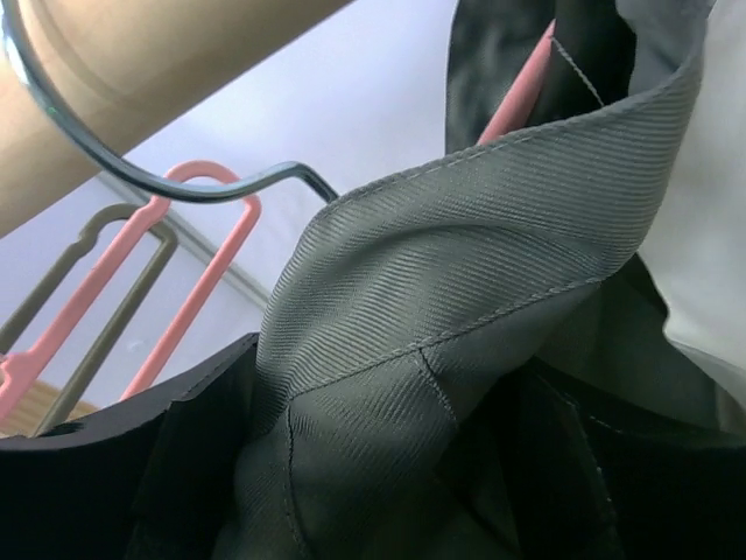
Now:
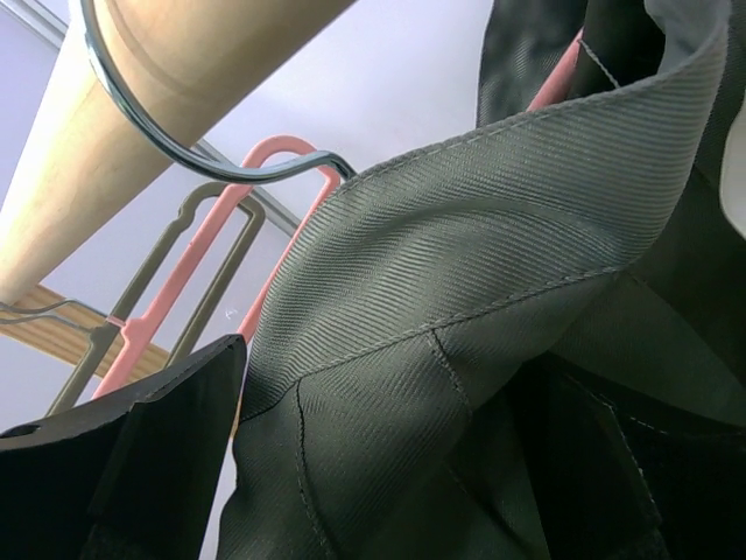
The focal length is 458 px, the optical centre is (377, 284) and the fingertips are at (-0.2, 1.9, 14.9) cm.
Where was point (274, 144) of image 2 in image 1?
[191, 168]
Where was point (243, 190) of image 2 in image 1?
[156, 214]
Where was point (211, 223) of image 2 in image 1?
[118, 248]
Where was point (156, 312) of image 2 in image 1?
[47, 344]
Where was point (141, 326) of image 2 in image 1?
[27, 360]
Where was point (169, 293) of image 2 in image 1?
[64, 323]
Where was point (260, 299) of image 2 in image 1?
[171, 330]
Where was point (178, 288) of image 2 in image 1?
[76, 318]
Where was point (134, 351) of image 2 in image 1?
[16, 389]
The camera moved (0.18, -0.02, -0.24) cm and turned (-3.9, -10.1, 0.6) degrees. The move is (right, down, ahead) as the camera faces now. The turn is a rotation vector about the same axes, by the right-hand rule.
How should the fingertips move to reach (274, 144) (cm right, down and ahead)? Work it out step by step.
Same point in image 1: (191, 168)
Lens distortion: small
Corrected for the turn = (191, 168) rotated by (3.9, 10.1, -0.6) degrees = (276, 143)
Disparity in x = 276 − 274 = 2 px, too small to triangulate
Depth by eye ≈ 34.5 cm
Right of the camera ≈ -7.8 cm
Down from the camera ≈ -10.7 cm
From the fingertips = (right, down, depth) − fingertips = (-7.8, -10.7, 34.5) − (-0.2, 1.9, 14.9) = (-7.6, -12.6, 19.6) cm
Between the fingers? no
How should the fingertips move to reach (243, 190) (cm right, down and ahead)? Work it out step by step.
Same point in image 1: (156, 214)
Lens distortion: small
Corrected for the turn = (156, 214) rotated by (3.9, 10.1, -0.6) degrees = (246, 189)
Disparity in x = 246 − 243 = 3 px, too small to triangulate
Depth by eye ≈ 31.4 cm
Right of the camera = (x − centre x) × depth / focal length = (243 − 377) × 31.4 / 458 = -9.2 cm
Down from the camera = (y − centre y) × depth / focal length = (190 − 284) × 31.4 / 458 = -6.4 cm
From the fingertips = (right, down, depth) − fingertips = (-9.2, -6.4, 31.4) − (-0.2, 1.9, 14.9) = (-9.0, -8.3, 16.5) cm
Between the fingers? no
